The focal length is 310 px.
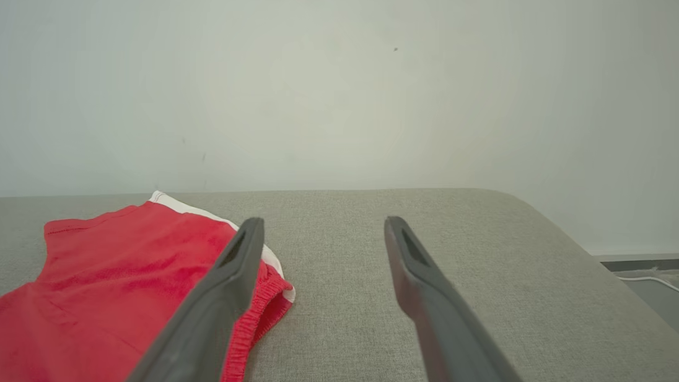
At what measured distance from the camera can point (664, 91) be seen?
1.891ft

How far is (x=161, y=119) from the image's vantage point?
56.0 cm

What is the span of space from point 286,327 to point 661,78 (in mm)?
807

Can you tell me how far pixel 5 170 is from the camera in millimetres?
588

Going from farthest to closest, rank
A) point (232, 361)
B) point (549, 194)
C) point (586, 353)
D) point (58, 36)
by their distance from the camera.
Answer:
point (549, 194) → point (58, 36) → point (586, 353) → point (232, 361)

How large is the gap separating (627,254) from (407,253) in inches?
38.91

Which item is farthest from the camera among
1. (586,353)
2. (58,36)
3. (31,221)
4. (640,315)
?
(58,36)

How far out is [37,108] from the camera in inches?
21.15

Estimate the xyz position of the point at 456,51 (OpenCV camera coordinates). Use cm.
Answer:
(20.4, -24.3, 53.3)

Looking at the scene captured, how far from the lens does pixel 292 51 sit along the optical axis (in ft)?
1.71

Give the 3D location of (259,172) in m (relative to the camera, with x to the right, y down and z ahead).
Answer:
(-0.164, -0.038, 0.616)

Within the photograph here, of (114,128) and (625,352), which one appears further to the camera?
(114,128)

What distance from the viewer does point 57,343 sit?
0.660 feet

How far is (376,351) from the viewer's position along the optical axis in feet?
0.73

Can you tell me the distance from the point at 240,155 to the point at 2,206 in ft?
1.18

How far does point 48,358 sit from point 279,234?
0.21 metres

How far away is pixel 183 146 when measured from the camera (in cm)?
58.5

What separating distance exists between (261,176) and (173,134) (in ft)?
0.60

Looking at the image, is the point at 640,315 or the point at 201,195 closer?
the point at 640,315

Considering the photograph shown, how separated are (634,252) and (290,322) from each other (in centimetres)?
94.8

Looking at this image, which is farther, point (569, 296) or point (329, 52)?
point (329, 52)

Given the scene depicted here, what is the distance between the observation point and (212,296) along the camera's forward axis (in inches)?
2.85

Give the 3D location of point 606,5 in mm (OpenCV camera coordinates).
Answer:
(459, -319, 509)
